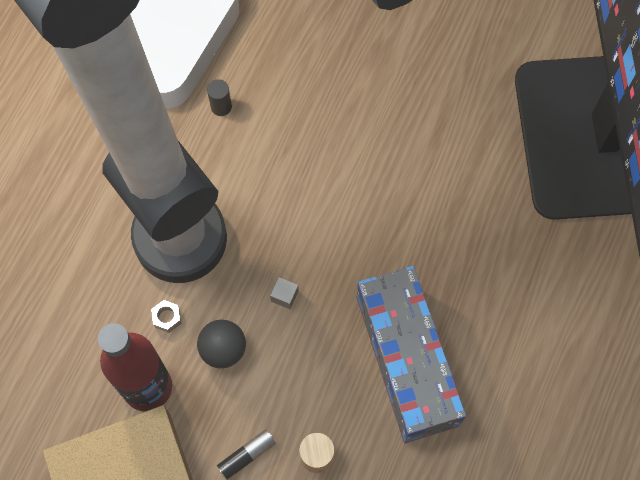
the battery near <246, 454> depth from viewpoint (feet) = 4
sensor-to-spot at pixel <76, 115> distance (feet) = 5
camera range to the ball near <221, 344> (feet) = 4
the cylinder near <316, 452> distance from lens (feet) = 4
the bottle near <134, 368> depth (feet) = 4
